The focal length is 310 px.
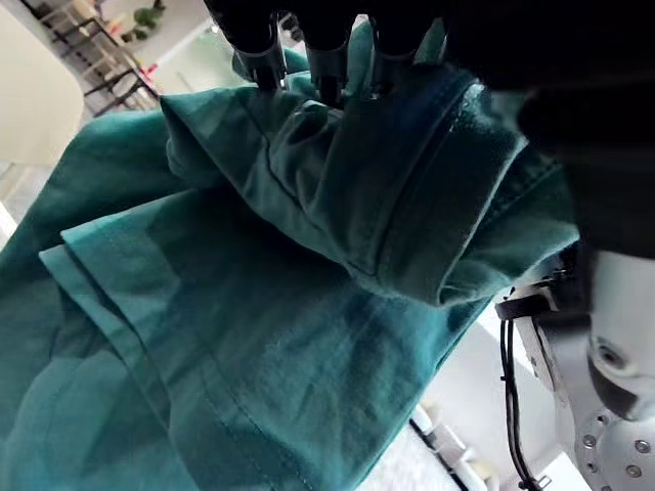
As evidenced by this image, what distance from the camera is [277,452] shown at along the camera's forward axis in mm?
135

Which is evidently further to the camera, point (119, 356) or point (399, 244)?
point (119, 356)

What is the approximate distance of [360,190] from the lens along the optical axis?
0.112 meters

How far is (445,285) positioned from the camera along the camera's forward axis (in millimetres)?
107

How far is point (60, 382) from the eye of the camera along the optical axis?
0.148 meters

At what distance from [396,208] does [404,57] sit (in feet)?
0.159

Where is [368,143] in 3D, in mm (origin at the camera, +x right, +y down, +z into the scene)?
(11, -38, 110)

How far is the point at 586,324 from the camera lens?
0.142 metres

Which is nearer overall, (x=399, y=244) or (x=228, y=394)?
(x=399, y=244)

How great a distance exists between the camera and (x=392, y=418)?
15.0 centimetres

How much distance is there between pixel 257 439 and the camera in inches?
5.31

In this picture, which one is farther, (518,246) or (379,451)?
(379,451)

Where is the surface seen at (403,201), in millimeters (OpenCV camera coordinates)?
(22, -18, 105)

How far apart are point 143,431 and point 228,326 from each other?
5.7 centimetres

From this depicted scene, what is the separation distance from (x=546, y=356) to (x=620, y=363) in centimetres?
4.3

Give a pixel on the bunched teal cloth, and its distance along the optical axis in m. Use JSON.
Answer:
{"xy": [306, 267], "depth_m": 0.173}

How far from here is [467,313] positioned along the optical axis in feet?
0.563

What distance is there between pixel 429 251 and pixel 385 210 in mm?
20
